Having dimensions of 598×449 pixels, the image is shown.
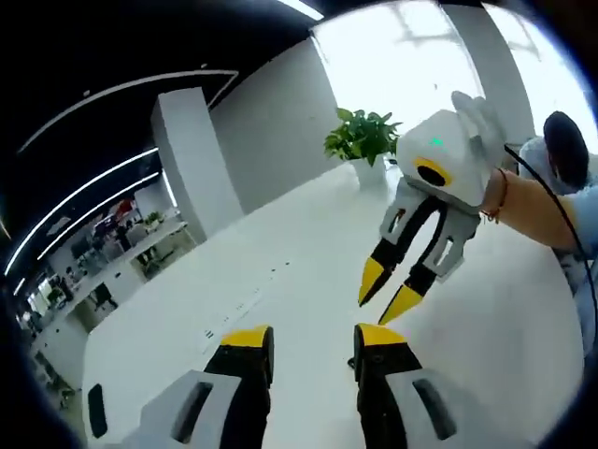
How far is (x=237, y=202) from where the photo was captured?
8.777ft

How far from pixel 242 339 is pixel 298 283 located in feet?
0.946

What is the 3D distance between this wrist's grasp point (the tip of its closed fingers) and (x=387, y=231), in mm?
97

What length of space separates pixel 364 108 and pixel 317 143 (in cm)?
72.7

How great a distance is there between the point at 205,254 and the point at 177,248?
319.2 cm

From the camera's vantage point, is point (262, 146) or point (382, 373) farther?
point (262, 146)

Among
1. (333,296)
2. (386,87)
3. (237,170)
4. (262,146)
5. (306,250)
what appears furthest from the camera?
(237,170)

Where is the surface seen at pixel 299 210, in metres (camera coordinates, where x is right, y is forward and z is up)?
(-0.034, 0.801, 0.099)

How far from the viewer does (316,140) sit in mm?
2164

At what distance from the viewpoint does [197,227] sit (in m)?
2.338

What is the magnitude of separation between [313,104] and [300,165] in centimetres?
82.0

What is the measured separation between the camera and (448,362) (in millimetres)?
142

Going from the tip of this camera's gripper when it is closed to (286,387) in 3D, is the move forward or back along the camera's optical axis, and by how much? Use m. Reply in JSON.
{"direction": "forward", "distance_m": 0.059}

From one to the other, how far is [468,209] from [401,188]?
63mm

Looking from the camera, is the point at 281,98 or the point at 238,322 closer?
the point at 238,322

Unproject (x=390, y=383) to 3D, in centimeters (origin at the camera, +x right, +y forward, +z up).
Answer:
(2.9, 5.0, -5.1)

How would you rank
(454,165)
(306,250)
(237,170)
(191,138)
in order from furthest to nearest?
(237,170)
(191,138)
(306,250)
(454,165)

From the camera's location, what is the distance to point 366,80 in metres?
1.470

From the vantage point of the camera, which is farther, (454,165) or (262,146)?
(262,146)

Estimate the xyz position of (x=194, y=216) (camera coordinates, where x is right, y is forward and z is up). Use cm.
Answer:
(-145.3, 224.0, 24.2)

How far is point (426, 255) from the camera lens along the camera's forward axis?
13.5 cm

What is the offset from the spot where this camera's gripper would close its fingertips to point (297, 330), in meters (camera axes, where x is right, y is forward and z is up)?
(-0.012, 0.141, -0.089)

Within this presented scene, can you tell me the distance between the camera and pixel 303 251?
48.0 centimetres

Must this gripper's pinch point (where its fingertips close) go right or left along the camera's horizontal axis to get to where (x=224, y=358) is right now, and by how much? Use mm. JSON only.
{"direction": "left", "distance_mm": 33}

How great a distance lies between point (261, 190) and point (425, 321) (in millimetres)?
3109

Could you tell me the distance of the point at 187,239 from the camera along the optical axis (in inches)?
109.88

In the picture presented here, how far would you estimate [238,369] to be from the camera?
0.200 feet
